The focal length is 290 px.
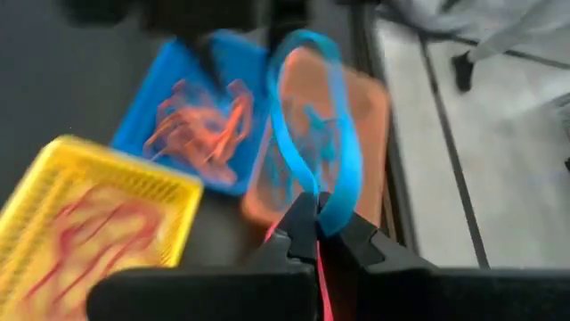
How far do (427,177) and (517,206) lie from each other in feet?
2.237

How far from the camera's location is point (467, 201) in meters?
1.584

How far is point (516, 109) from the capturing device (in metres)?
2.069

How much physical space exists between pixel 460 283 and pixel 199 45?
0.208 metres

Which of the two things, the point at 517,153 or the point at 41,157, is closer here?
the point at 41,157

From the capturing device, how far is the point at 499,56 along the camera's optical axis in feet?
7.342

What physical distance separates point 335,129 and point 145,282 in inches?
13.65

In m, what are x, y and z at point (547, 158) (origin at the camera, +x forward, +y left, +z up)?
(1.990, -1.832, 0.012)

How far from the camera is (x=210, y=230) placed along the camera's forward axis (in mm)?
284

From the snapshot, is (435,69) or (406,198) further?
(435,69)

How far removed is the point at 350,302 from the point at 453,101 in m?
2.120

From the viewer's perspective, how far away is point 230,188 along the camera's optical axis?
0.829 feet

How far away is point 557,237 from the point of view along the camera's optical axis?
1.746 meters

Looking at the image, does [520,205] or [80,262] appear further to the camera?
[520,205]

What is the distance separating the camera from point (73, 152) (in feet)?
0.718

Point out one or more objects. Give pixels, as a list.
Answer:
- thin red strip (320, 268)
- blue rubber band (312, 117)

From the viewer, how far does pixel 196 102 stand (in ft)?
1.036

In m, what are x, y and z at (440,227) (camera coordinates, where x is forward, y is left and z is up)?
(1.453, -0.792, -0.342)
